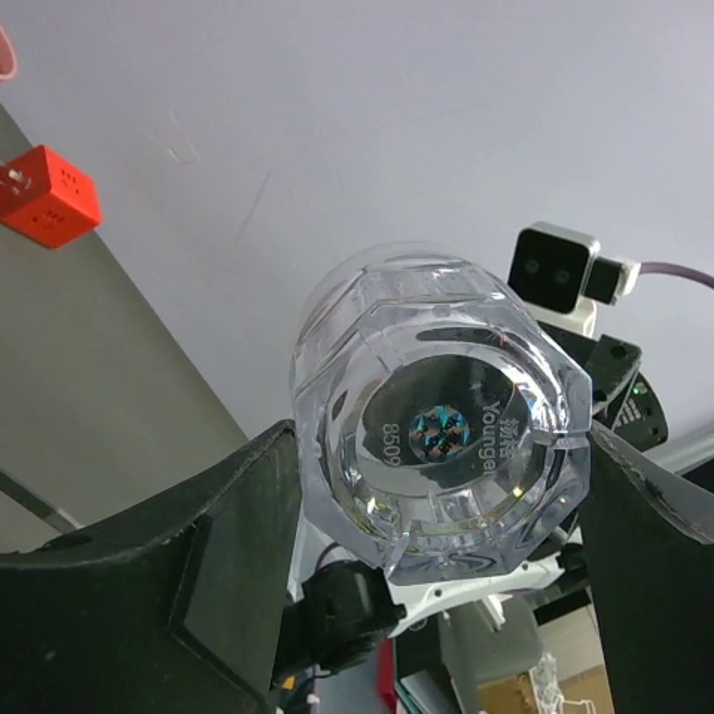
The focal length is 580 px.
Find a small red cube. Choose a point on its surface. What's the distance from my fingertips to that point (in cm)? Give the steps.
Where the fingertips would meet: at (438, 432), depth ≈ 14.9 cm
Small red cube: at (45, 197), depth ≈ 50.4 cm
Forward = object depth − fingertip depth = 50.4 − 14.9 = 35.5 cm
Right of the fingertips ≈ -34.2 cm
Down from the fingertips ≈ -16.0 cm
Straight-line distance = √(forward² + right² + down²) = √(35.5² + (-34.2)² + (-16.0)²) = 51.8 cm
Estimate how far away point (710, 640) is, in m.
0.07
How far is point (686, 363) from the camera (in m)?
0.83
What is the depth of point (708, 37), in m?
0.66
